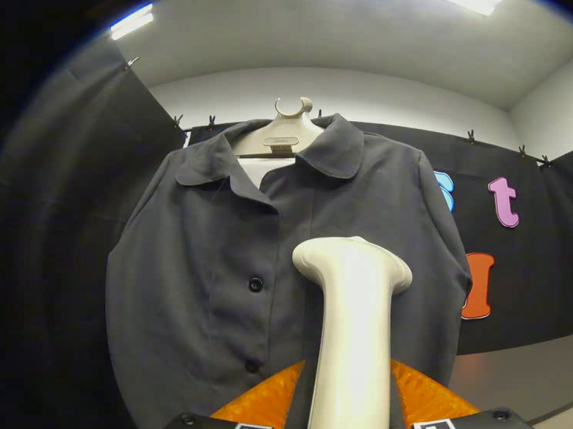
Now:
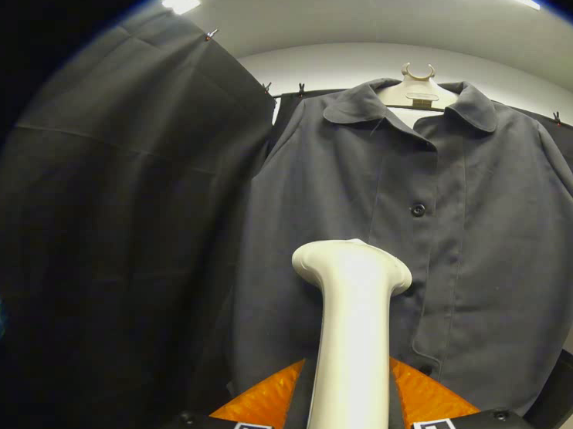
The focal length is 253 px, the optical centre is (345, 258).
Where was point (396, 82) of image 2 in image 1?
[265, 122]
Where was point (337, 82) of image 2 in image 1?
[248, 112]
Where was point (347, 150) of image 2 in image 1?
[191, 217]
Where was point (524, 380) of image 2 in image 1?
out of view
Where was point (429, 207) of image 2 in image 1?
[267, 280]
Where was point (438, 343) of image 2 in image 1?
hidden
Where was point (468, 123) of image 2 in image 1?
[319, 171]
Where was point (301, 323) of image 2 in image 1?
[169, 395]
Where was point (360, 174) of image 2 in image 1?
[200, 245]
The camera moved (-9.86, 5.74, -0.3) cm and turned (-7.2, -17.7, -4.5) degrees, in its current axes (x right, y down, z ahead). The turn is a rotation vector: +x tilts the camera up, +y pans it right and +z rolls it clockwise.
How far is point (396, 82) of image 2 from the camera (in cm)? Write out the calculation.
In image 1: (265, 122)
Lens distortion: too large to triangulate
Depth by eye: about 34.9 cm
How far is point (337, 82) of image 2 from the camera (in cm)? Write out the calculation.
In image 1: (248, 112)
Lens distortion: too large to triangulate
Depth by eye: about 169.4 cm
